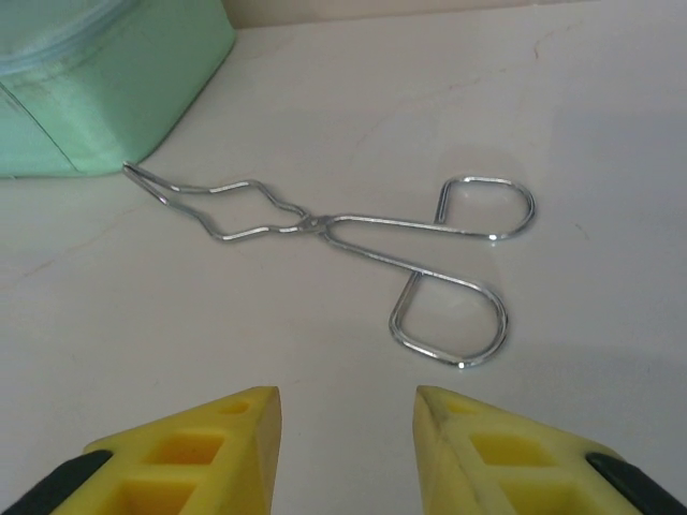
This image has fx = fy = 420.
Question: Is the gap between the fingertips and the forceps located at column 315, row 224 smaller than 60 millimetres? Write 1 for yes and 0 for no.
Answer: 0

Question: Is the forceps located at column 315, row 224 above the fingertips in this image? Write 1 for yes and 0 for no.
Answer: 1

